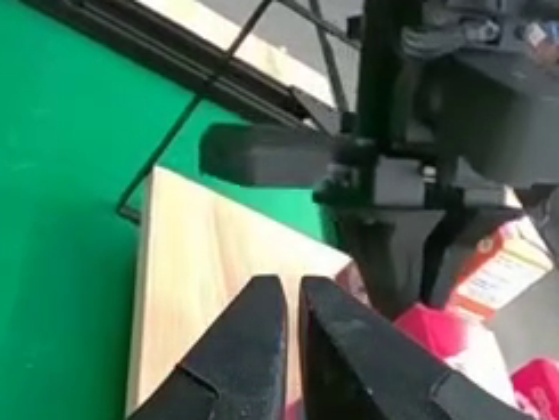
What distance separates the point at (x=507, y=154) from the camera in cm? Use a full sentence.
The estimated depth of the point at (x=507, y=154) from the camera is 24.4 cm.
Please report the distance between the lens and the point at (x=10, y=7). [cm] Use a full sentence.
Relative to the camera, the point at (x=10, y=7) sits at a depth of 56.0 cm.
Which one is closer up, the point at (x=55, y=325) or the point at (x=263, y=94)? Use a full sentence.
From the camera's viewpoint, the closer of the point at (x=55, y=325) and the point at (x=263, y=94) is the point at (x=55, y=325).
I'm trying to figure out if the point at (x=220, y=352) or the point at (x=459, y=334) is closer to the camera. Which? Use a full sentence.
Comparing the point at (x=220, y=352) with the point at (x=459, y=334), the nearer to the camera is the point at (x=220, y=352).
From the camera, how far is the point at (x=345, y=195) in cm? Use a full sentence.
The range from the camera to the point at (x=345, y=195) is 30.0 cm.
